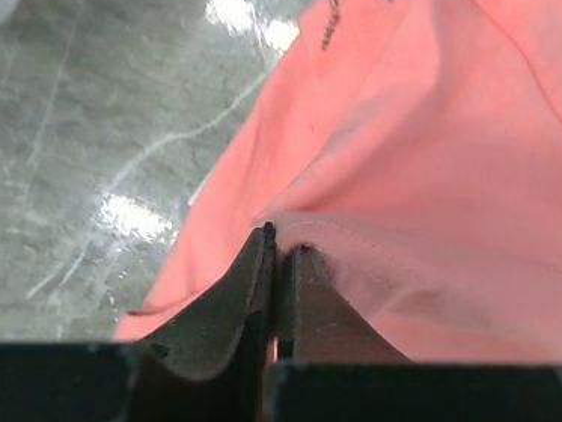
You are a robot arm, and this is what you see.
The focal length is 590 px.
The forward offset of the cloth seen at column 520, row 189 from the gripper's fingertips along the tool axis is 5.6 centimeters.
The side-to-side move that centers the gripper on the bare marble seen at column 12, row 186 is 12.6 centimeters to the left.
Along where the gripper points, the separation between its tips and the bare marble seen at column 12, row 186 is 7.7 centimeters.
